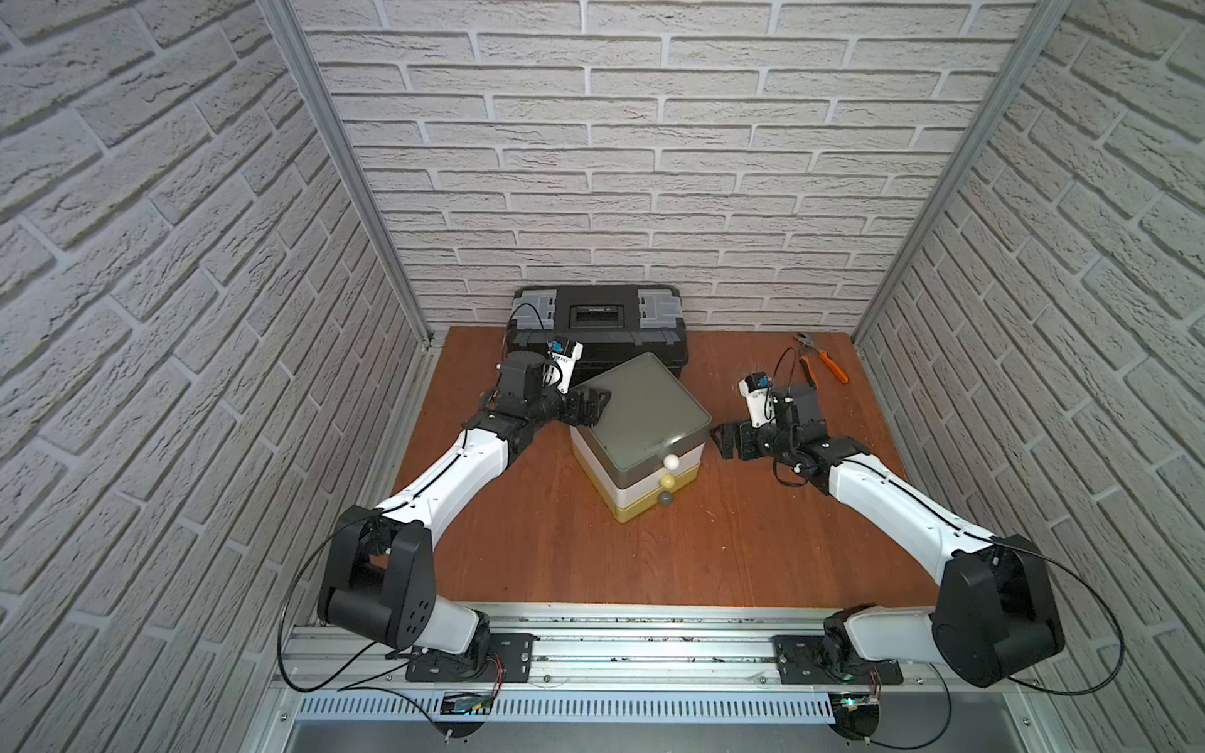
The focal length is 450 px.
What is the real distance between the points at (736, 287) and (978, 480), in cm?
64.2
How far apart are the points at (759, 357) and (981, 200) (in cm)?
53.6
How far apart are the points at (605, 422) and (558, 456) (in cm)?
21.9
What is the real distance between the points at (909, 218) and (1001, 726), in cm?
94.8
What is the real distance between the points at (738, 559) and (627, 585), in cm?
21.8
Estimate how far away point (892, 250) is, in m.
1.057
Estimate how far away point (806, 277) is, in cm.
112.6
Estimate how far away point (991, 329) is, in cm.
82.2
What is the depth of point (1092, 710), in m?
0.656
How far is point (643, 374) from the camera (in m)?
0.876
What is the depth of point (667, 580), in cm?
83.9
